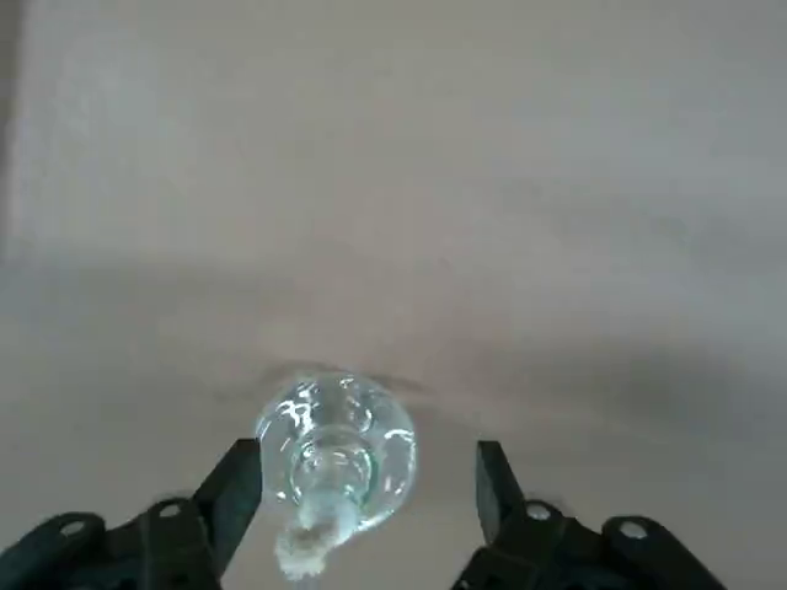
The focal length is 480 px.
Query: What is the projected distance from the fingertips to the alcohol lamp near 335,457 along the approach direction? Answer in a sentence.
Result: In the pointing direction, the distance still to close between the jaws and the alcohol lamp near 335,457 is 4.7 centimeters.
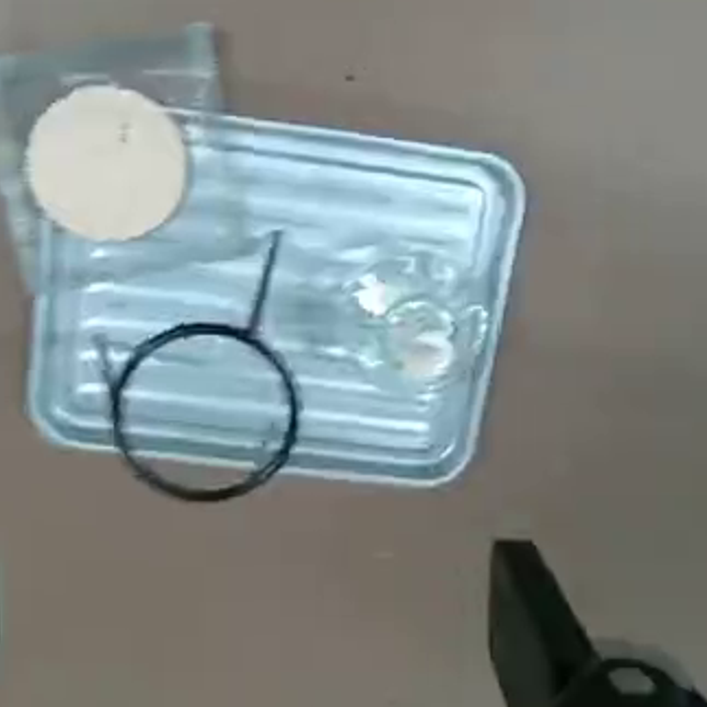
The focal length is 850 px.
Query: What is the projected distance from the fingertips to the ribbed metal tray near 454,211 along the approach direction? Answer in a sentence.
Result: In the pointing direction, the distance still to close between the jaws and the ribbed metal tray near 454,211 is 33.2 centimeters.
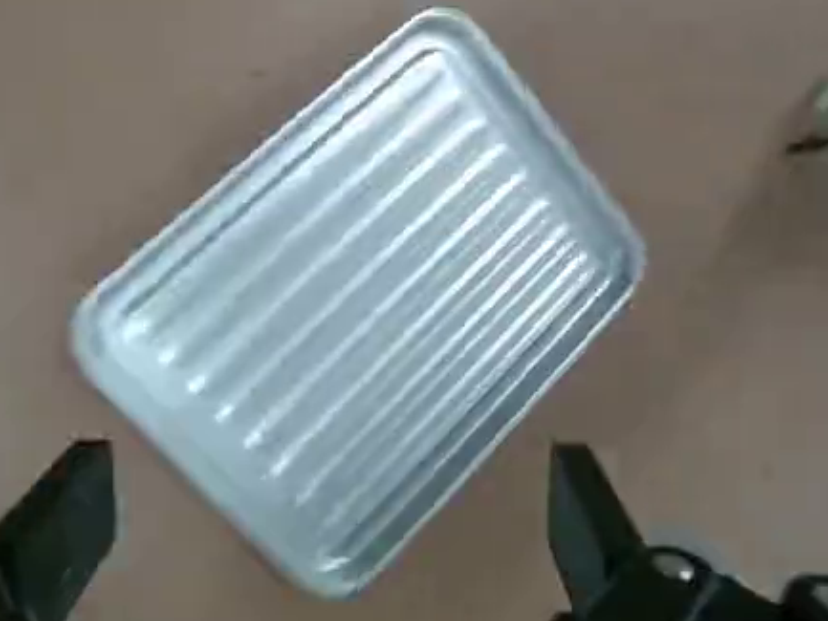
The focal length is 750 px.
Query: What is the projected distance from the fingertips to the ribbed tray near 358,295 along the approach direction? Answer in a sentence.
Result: In the pointing direction, the distance still to close between the jaws and the ribbed tray near 358,295 is 22.8 centimeters.
